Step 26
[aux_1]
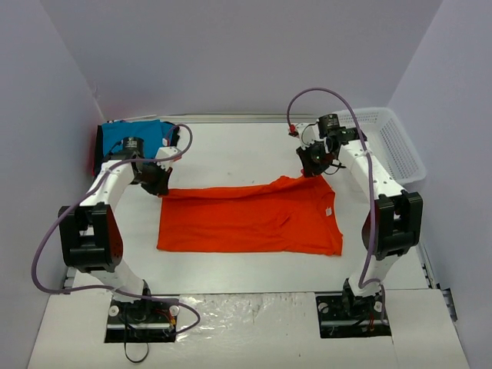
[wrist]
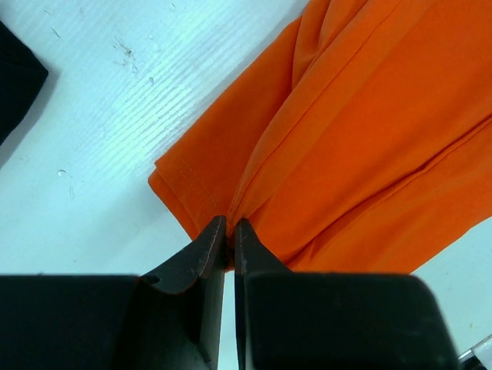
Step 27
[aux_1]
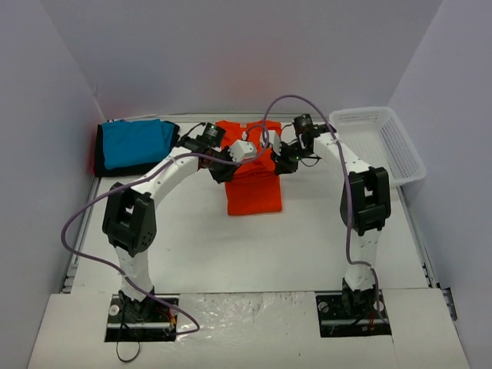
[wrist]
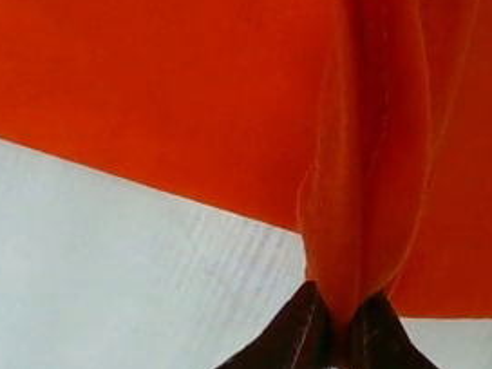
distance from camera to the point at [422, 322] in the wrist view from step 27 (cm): 25.0
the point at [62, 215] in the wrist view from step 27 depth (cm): 26.9
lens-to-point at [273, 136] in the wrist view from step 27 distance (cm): 23.8
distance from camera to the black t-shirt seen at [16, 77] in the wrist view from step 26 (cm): 17.2
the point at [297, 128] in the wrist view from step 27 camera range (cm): 23.3
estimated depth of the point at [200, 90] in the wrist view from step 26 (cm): 20.5
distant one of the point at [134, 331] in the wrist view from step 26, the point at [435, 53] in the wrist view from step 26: point at [435, 53] in the wrist view from step 26
